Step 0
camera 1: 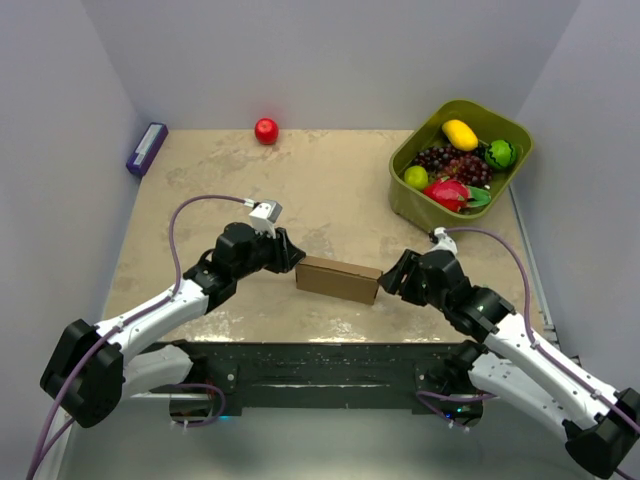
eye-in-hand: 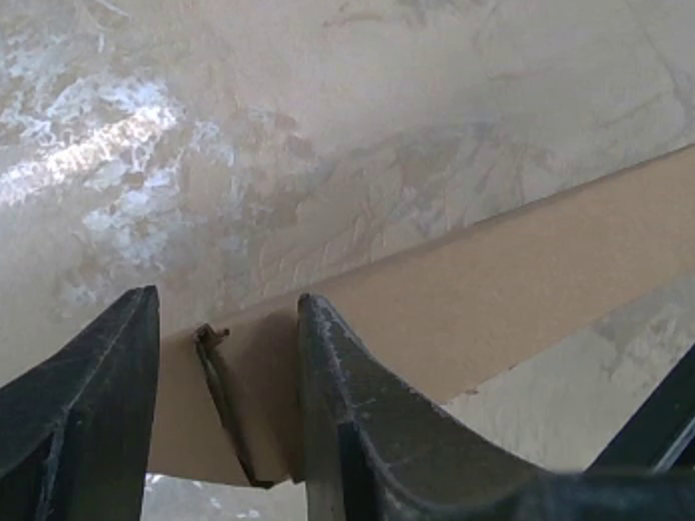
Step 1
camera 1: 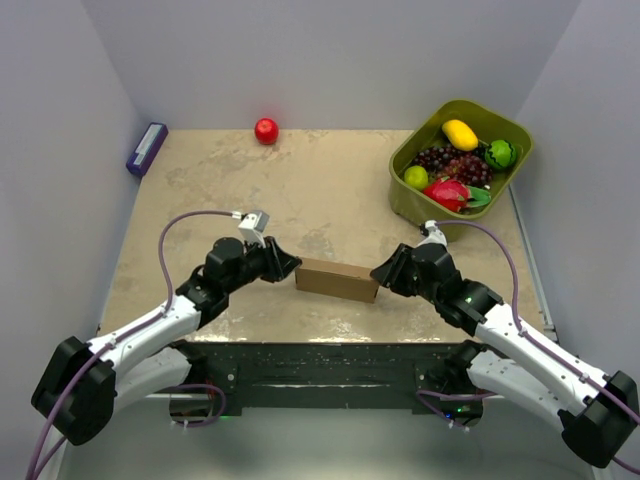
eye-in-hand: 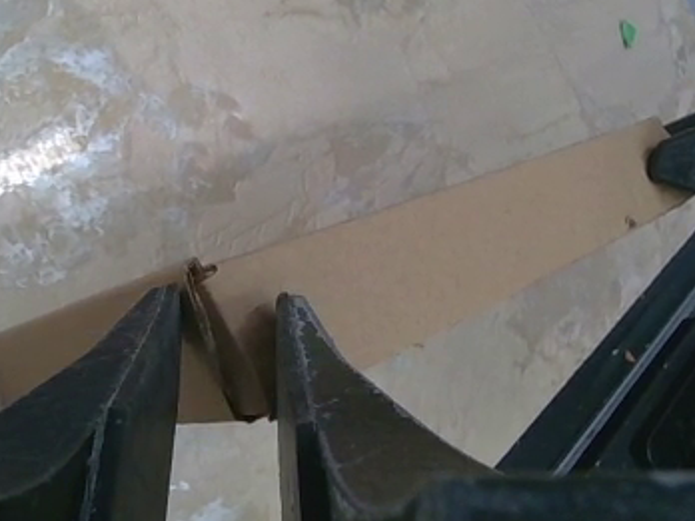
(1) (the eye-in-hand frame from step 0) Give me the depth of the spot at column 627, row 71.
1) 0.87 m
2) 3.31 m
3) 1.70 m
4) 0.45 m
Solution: 4)
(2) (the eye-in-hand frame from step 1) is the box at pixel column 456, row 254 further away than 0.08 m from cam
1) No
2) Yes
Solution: 2)
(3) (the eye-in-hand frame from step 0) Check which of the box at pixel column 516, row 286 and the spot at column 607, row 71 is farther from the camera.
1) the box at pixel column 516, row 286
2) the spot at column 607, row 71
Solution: 2)
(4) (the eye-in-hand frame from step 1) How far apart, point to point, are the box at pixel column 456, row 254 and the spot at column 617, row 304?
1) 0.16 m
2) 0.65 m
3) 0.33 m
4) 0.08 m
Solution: 3)
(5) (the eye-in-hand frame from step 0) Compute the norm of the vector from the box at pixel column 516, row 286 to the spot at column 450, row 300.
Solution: 0.02 m
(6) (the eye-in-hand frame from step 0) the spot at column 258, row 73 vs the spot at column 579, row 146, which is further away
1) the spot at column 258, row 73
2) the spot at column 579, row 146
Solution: 2)
